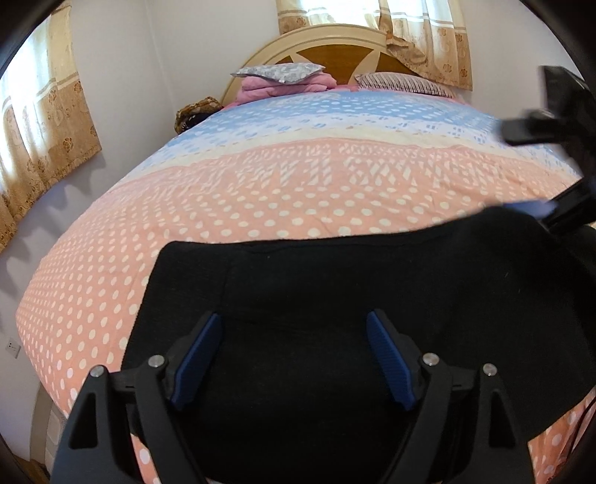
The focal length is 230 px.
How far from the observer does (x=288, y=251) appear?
0.470 feet

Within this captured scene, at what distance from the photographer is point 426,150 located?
275mm

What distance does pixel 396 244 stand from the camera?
5.58 inches

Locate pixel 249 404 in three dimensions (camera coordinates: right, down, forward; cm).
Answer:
(-1.8, 6.5, 8.1)

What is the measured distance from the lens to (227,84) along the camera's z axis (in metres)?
1.42

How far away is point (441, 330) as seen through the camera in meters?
0.10

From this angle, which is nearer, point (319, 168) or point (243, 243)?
point (243, 243)

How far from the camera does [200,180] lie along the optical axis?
0.954 feet

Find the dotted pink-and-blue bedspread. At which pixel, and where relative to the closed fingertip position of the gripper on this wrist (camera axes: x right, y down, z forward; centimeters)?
(283,186), offset (-0.8, -10.4, 10.3)

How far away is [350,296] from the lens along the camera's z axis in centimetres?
11.9

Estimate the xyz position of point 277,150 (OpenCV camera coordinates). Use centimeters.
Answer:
(-2.1, -15.6, 32.7)

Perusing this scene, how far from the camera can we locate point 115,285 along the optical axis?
15.7 centimetres

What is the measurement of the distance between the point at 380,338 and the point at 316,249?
0.07 meters

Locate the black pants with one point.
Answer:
(335, 283)

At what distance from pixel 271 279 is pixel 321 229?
64 millimetres

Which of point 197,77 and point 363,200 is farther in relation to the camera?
point 197,77

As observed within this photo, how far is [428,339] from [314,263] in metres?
0.08

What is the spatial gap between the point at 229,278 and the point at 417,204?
169 millimetres

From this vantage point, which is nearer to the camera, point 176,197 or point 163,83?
point 176,197
